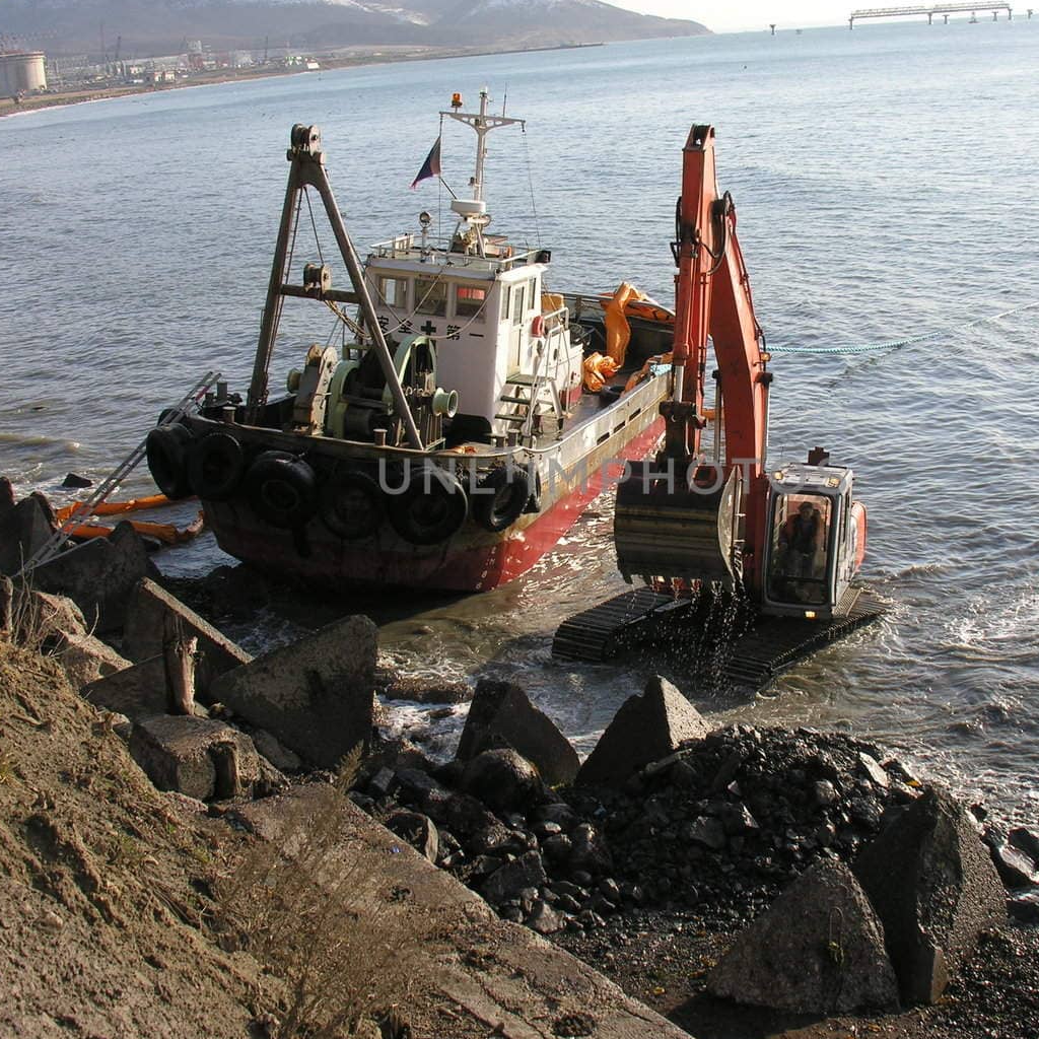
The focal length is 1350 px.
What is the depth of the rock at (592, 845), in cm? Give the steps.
Endpoints: (590, 824), (590, 872)
Physical size ≈ 31.3 cm
Apparent size = 872 - 824 = 48 px
Depth = focal length * physical size / apparent size = 1350 * 31.3 / 48 = 880.3 cm
